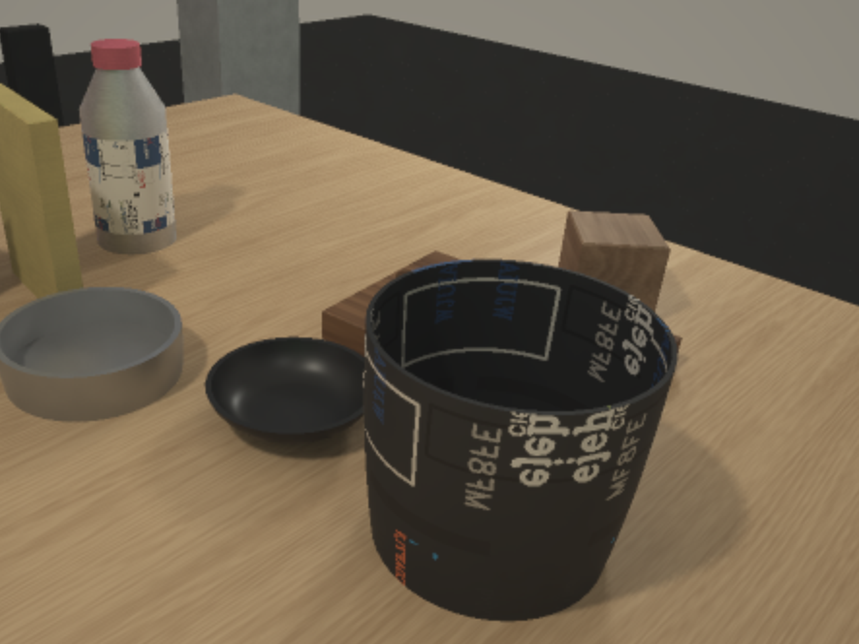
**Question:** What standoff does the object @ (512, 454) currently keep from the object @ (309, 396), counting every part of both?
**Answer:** 2.3 cm

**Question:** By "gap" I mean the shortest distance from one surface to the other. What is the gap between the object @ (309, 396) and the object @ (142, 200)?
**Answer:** 17.4 cm

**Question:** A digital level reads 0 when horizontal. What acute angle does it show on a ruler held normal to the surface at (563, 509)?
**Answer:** 3°

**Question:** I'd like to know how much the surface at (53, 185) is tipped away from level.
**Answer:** 90°

